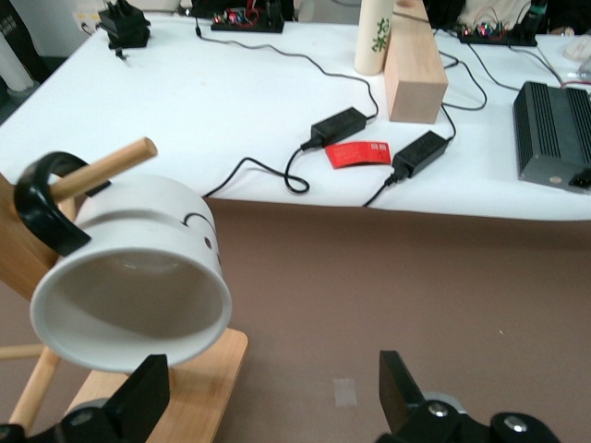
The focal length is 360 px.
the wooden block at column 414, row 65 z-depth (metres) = 0.705
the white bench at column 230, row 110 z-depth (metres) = 0.758
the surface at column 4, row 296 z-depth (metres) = 0.477
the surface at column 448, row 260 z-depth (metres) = 0.521
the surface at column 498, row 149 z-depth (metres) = 0.692
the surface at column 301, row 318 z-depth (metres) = 0.462
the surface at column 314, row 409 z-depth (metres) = 0.396
